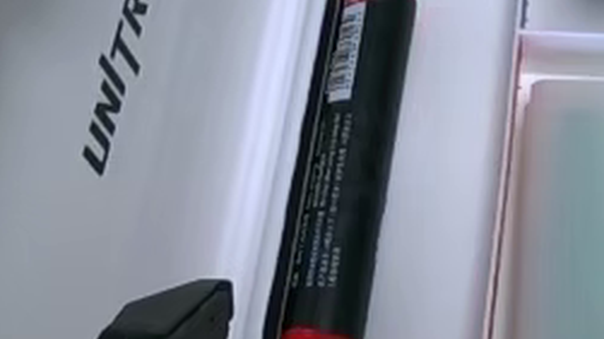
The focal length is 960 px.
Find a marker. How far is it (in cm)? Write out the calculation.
Pixel: (335, 224)
Opposite edges: (299, 225), (375, 237)
Apparent size = sqrt((375 - 299)^2 + (237 - 225)^2) = 77 px
Physical size ≈ 1.7 cm
Depth = focal length * physical size / apparent size = 960 * 1.7 / 77 = 21.2 cm
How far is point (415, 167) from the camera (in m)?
0.226
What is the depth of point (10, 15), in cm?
15.1
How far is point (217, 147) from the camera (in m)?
0.205
